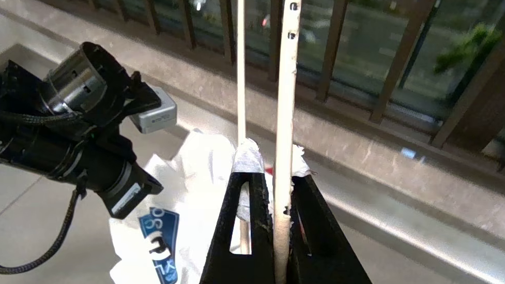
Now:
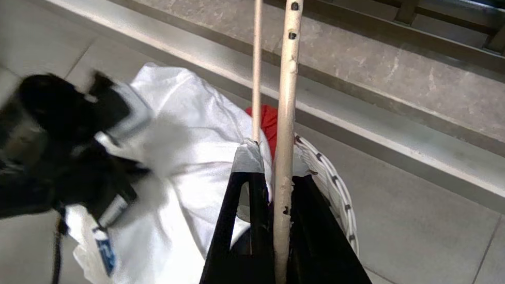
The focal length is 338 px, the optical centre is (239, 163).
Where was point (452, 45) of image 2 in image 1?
[407, 141]
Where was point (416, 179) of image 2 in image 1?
[384, 248]
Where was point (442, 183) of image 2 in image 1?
[405, 252]
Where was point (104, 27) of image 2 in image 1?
hidden
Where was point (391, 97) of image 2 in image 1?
[366, 174]
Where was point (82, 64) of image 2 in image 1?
hidden
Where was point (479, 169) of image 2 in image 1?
[432, 238]
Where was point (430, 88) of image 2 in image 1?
[394, 170]
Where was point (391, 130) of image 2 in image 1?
[364, 203]
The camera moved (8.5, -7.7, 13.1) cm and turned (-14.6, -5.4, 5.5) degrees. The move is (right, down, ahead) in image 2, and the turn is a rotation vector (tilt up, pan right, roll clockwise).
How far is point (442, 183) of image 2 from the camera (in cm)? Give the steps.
Same point in image 1: (405, 252)
Lens distortion: small
Without the rotation = (405, 252) rotated by (14.6, 5.4, -5.5) degrees = (445, 148)
Parallax in y = 148 - 183 = -35 px
Pixels from centre = 148 - 163 = -15 px
Depth = (focal length · move down - pixels from centre · move ahead) / parallax = (338 · (-7.7) - (-15) · 13.1) / (-35) = (-2602.6 - (-196.5)) / (-35) = -2406.1 / (-35) = 68.7 cm
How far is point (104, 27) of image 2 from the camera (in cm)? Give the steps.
Same point in image 1: hidden, so can't triangulate
Depth by eye ≈ 98.5 cm
